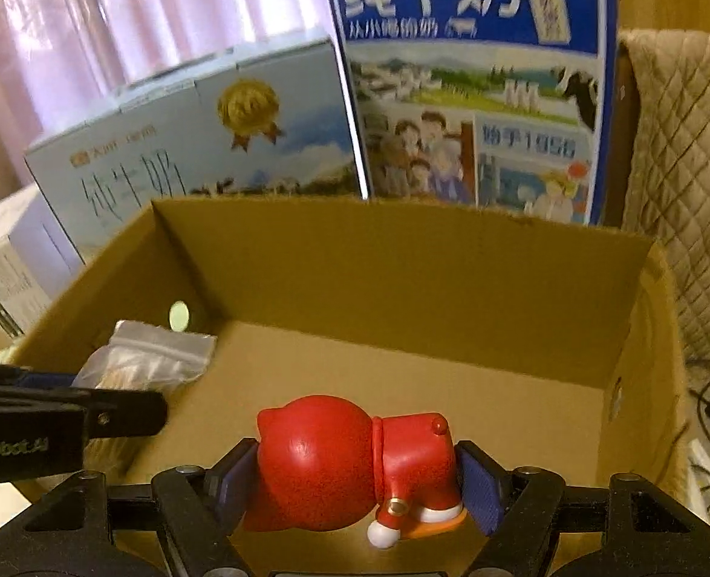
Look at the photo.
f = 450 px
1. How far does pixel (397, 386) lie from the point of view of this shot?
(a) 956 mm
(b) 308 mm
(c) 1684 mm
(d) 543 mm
(b)
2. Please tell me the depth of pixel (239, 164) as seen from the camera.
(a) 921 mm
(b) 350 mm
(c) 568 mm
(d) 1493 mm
(b)
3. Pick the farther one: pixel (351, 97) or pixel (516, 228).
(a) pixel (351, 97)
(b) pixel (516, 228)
(a)
